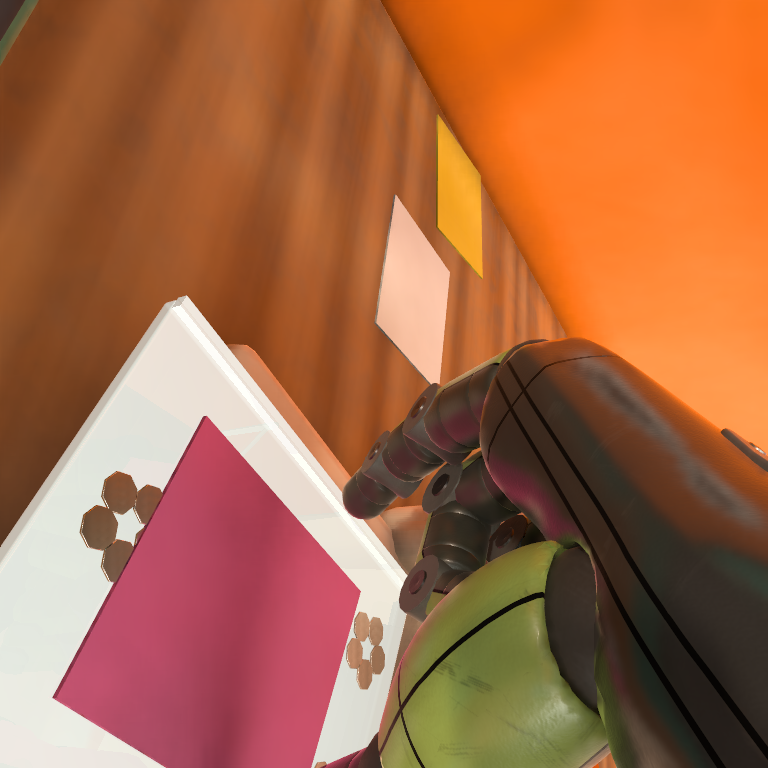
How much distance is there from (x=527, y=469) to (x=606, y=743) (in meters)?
0.040

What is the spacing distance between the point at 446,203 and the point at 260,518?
0.330 meters

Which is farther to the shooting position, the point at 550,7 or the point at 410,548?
the point at 550,7

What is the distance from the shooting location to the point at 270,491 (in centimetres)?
21.1

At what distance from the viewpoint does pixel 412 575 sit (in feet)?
0.564

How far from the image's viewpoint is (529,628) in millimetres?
93

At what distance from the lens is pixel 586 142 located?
1.716 feet

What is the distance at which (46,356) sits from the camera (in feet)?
0.661

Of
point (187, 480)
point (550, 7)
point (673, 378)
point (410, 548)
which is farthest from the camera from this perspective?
point (673, 378)

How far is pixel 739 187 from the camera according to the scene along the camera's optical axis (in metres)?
0.542

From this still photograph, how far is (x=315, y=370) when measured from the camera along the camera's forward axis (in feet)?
1.045

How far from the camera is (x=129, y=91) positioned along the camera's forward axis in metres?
0.245

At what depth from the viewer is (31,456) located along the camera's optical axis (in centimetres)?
19.3

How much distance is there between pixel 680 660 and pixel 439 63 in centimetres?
47.3

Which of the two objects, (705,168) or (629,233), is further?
(629,233)

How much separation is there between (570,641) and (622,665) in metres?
0.012

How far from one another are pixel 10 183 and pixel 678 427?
0.184 metres

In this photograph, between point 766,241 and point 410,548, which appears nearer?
point 410,548

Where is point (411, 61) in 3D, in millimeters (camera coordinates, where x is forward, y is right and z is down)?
(472, 18, -210)

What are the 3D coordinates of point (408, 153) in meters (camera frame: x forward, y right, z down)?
(0.445, 0.015, -0.141)

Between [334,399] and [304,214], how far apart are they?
0.085 m

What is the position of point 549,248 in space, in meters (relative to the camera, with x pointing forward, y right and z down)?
(0.624, 0.142, -0.116)

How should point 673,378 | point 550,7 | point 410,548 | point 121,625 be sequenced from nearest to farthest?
point 121,625 < point 410,548 < point 550,7 < point 673,378
